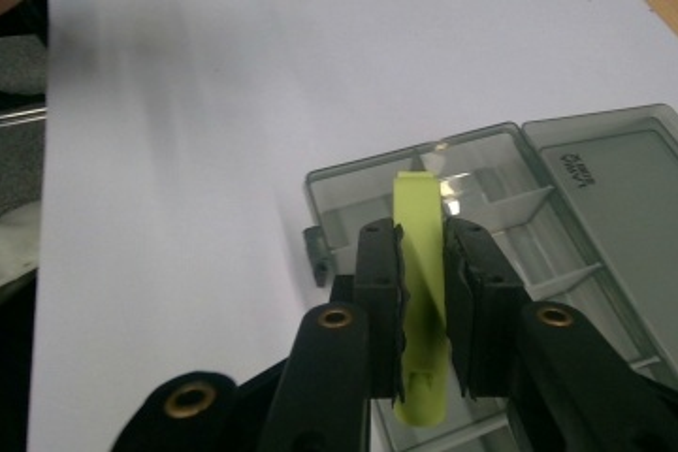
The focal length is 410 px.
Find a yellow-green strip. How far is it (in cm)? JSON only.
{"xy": [419, 234], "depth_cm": 9.1}
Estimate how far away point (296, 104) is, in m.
0.30
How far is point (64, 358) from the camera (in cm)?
21.3
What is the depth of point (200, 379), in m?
0.06
